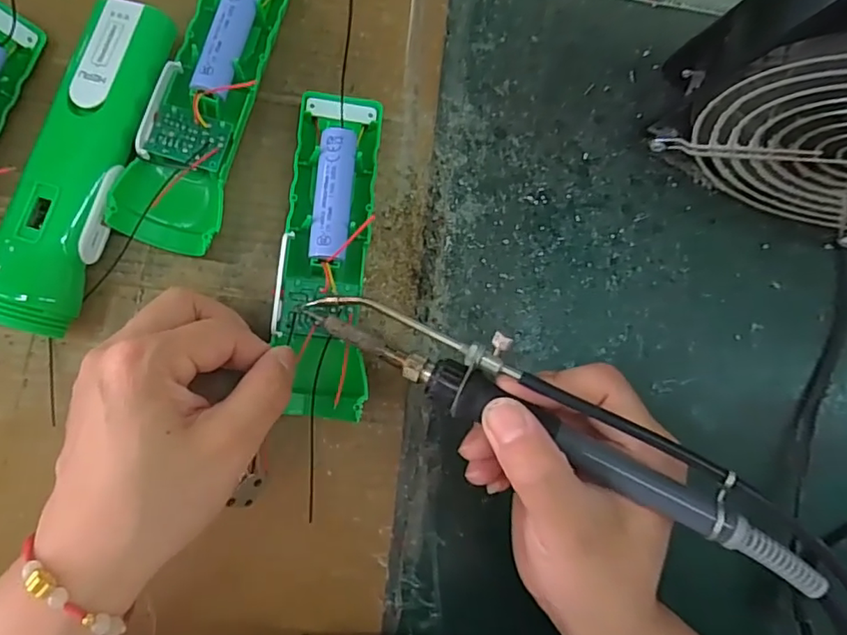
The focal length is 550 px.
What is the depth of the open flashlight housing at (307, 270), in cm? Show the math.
Edges: (334, 94), (317, 416)
True span ~ 15.3 cm
Apparent span = sqrt((334 - 317)**2 + (416 - 94)**2) = 322 px
Distance from the camera = focal length * true span / apparent span = 550 * 15.3 / 322 = 26.1 cm
